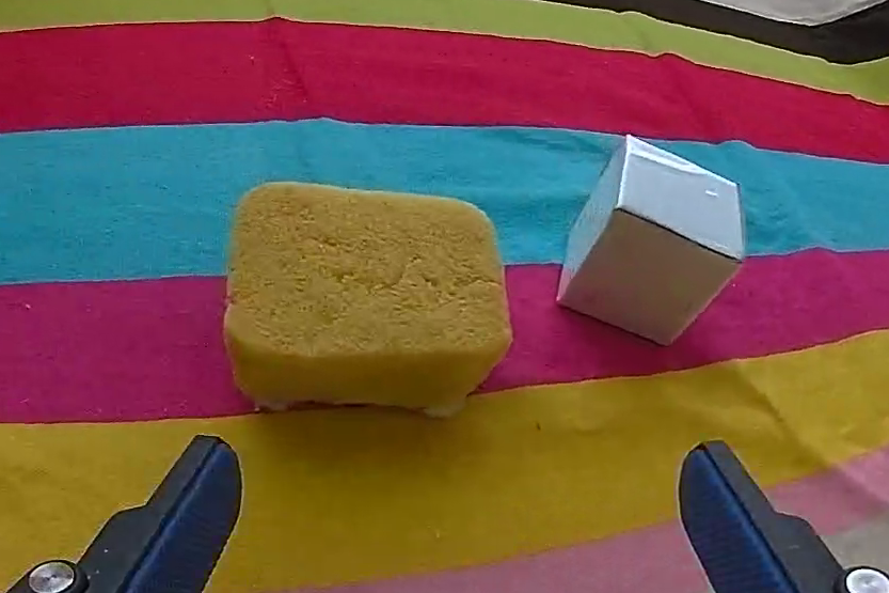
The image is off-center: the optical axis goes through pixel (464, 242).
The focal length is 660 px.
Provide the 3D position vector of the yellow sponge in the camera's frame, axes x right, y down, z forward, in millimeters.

[-23, 7, 145]

